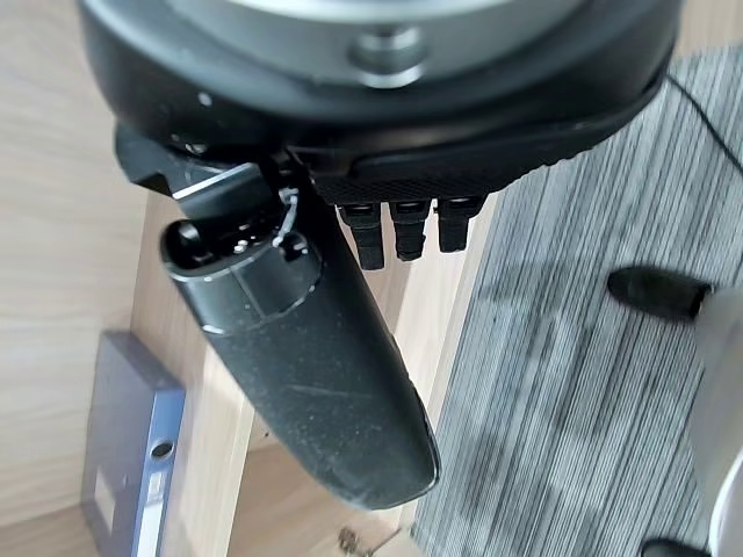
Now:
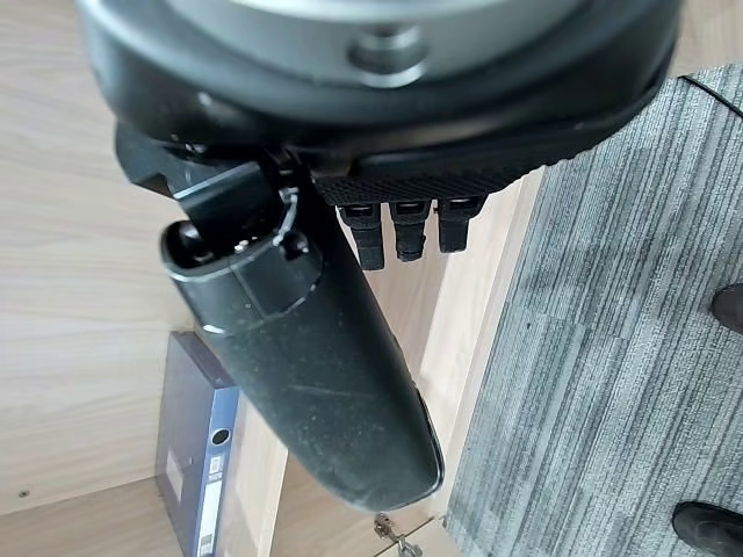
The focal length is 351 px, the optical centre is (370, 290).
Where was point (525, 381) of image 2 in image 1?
[492, 376]
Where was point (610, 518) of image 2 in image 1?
[579, 513]
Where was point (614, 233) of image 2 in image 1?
[575, 226]
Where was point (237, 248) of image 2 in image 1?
on the gripper
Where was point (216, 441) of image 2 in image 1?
[156, 455]
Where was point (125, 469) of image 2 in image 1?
[44, 496]
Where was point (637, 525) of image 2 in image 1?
[607, 518]
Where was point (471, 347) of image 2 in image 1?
[439, 344]
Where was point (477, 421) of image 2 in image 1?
[445, 422]
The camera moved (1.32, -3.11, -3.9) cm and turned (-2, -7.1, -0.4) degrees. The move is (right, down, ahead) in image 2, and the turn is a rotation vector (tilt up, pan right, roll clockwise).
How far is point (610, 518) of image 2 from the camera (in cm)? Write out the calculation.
Match in image 1: (579, 513)
Lens distortion: small
Without the rotation = (579, 513) rotated by (2, 7.1, 0.4) degrees = (636, 516)
Disparity in x = 636 - 610 = 26 px
Pixels from centre = 636 - 370 = 266 px
Depth = (focal length * move right - pixels from centre * move ahead) / disparity = (351 * 1.32 - 266 * (-3.9)) / 26 = (463.32 - (-1037.4)) / 26 = 1500.72 / 26 = 57.7 cm
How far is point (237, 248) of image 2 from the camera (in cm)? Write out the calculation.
Match in image 1: it moves with the camera, so can't triangulate
Depth ≈ 6.3 cm
